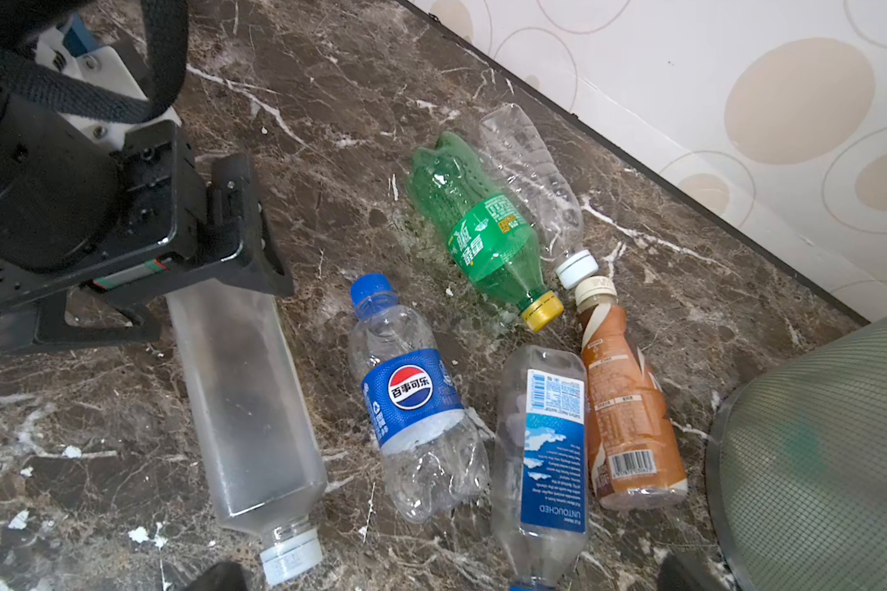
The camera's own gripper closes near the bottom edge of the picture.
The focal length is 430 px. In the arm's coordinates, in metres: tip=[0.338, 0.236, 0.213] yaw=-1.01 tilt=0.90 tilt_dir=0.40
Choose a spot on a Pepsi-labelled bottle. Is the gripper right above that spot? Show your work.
Pepsi-labelled bottle: at (410, 402)
Going straight down, the gripper lands at: (387, 553)
Error right in the image ≈ 0.006 m
Error up in the image ≈ 0.077 m
Image right, in the arm's axes = (cos(yaw), sin(yaw)) = (cos(-1.01), sin(-1.01)) = (0.532, -0.847)
Image up, in the arm's axes = (-sin(yaw), cos(yaw)) = (0.847, 0.532)
Move = error right * image right + error up * image up = 0.006 * (0.532, -0.847) + 0.077 * (0.847, 0.532) = (0.068, 0.036) m
Goal = tip + move = (0.338, 0.236) + (0.068, 0.036) = (0.406, 0.272) m
Length of the move = sqrt(0.068^2 + 0.036^2) = 0.077 m
Lined up (within 0.02 m)? 0.077 >= 0.02, so no
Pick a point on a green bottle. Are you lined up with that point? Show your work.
Green bottle: at (477, 231)
Going straight down, the gripper lands at: (387, 553)
Error right in the image ≈ 0.050 m
Error up in the image ≈ 0.198 m
Image right, in the arm's axes = (cos(yaw), sin(yaw)) = (cos(-1.01), sin(-1.01)) = (0.532, -0.847)
Image up, in the arm's axes = (-sin(yaw), cos(yaw)) = (0.847, 0.532)
Move = error right * image right + error up * image up = 0.050 * (0.532, -0.847) + 0.198 * (0.847, 0.532) = (0.194, 0.063) m
Goal = tip + move = (0.338, 0.236) + (0.194, 0.063) = (0.532, 0.299) m
Length of the move = sqrt(0.194^2 + 0.063^2) = 0.204 m
Lined up (within 0.02 m)? 0.204 >= 0.02, so no
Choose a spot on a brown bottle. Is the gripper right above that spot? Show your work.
Brown bottle: at (627, 409)
Going straight down, the gripper lands at: (387, 553)
Error right in the image ≈ 0.149 m
Error up in the image ≈ 0.080 m
Image right, in the arm's axes = (cos(yaw), sin(yaw)) = (cos(-1.01), sin(-1.01)) = (0.532, -0.847)
Image up, in the arm's axes = (-sin(yaw), cos(yaw)) = (0.847, 0.532)
Move = error right * image right + error up * image up = 0.149 * (0.532, -0.847) + 0.080 * (0.847, 0.532) = (0.147, -0.084) m
Goal = tip + move = (0.338, 0.236) + (0.147, -0.084) = (0.485, 0.152) m
Length of the move = sqrt(0.147^2 + (-0.084)^2) = 0.169 m
Lined up (within 0.02 m)? 0.169 >= 0.02, so no
